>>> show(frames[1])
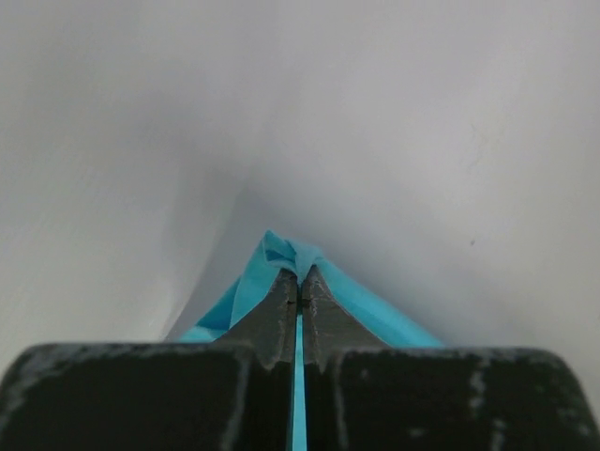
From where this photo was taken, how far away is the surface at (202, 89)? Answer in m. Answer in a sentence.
From the viewpoint of this photo, the surface at (202, 89) is 0.216 m away.
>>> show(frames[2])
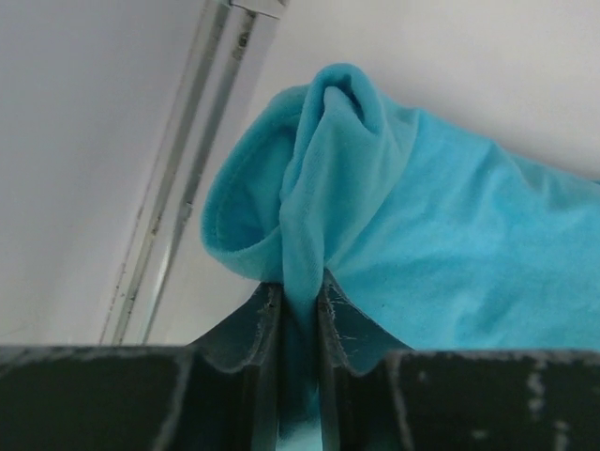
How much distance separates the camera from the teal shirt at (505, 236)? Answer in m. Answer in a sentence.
Along the camera's viewing axis, the teal shirt at (505, 236) is 0.182 m out.
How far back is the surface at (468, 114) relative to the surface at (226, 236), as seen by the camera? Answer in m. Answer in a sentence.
With the surface at (226, 236) set to zero depth, the surface at (468, 114) sits at 0.060 m.
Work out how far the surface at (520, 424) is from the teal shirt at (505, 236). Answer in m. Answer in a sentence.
Between the surface at (520, 424) and the teal shirt at (505, 236), the distance is 0.170 m.
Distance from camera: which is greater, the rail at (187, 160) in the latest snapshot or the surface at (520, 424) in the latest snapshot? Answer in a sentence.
Out of the rail at (187, 160) in the latest snapshot and the surface at (520, 424) in the latest snapshot, the one further from the camera is the rail at (187, 160) in the latest snapshot.
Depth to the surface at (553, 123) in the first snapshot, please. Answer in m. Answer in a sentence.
The range from the camera to the surface at (553, 123) in the first snapshot is 0.249 m.
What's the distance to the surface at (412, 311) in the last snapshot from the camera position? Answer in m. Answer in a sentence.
The surface at (412, 311) in the last snapshot lies at roughly 0.181 m from the camera.
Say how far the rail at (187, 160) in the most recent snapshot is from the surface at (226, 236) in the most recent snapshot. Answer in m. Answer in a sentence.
A string stretched from the rail at (187, 160) in the most recent snapshot to the surface at (226, 236) in the most recent snapshot would measure 0.142 m.
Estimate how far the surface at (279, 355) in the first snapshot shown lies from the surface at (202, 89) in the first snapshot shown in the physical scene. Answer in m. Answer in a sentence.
The Euclidean distance from the surface at (202, 89) in the first snapshot shown to the surface at (279, 355) in the first snapshot shown measures 0.179 m.
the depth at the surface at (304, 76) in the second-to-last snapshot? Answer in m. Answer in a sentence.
The z-distance from the camera to the surface at (304, 76) in the second-to-last snapshot is 0.224 m.
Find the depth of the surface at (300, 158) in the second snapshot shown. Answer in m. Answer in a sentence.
The camera sees the surface at (300, 158) in the second snapshot shown at a depth of 0.122 m.
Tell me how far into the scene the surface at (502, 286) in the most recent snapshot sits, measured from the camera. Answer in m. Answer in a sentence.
Along the camera's viewing axis, the surface at (502, 286) in the most recent snapshot is 0.183 m out.
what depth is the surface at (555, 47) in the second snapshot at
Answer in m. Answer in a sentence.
From the lens, the surface at (555, 47) in the second snapshot is about 0.179 m away.
